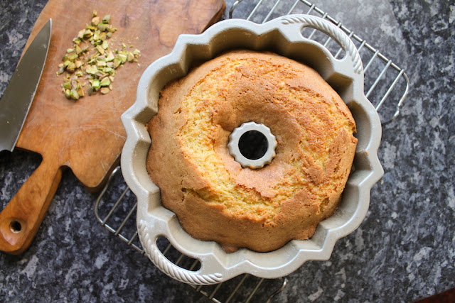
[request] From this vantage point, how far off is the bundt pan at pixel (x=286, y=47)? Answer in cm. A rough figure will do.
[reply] About 53 cm
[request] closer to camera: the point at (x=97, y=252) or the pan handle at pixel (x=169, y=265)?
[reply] The pan handle at pixel (x=169, y=265)
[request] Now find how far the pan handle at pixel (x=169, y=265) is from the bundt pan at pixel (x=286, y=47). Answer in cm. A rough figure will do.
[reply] About 25 cm
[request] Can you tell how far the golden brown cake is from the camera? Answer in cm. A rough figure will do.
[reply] About 50 cm
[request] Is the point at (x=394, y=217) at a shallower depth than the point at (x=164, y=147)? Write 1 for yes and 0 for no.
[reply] 0
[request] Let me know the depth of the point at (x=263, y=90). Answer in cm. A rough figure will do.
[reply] About 51 cm
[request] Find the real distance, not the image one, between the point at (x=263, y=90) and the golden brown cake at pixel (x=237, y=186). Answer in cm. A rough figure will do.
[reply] About 10 cm
